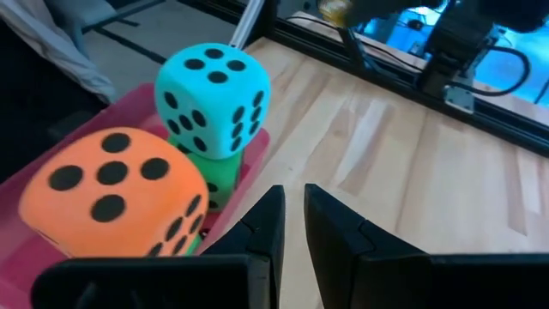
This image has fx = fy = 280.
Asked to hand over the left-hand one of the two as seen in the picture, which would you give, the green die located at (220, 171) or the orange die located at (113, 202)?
the orange die
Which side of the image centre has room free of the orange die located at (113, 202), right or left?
right
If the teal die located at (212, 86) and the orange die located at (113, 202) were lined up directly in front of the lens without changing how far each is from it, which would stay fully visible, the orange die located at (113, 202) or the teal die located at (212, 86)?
the orange die
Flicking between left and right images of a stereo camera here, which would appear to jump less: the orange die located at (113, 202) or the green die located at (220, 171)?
the green die
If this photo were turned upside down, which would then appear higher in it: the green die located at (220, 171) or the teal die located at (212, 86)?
the green die
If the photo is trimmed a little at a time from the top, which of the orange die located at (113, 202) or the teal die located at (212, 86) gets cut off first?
the teal die
